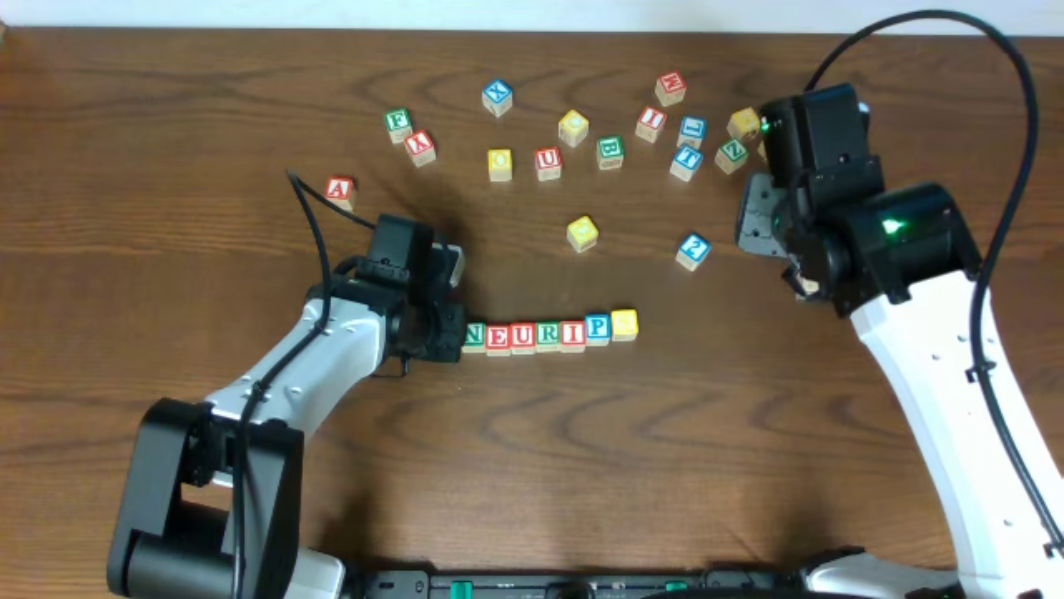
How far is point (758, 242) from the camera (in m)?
0.632
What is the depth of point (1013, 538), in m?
0.396
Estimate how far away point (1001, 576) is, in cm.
39.8
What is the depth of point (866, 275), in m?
0.439
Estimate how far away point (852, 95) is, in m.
0.490
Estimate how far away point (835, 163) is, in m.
0.494
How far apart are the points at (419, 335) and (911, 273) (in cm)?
46.3
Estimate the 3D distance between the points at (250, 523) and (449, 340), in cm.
38.6
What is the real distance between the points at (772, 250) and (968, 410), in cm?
24.2
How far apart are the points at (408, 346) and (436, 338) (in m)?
0.048
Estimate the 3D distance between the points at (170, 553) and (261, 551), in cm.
5.6
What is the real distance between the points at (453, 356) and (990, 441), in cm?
51.2
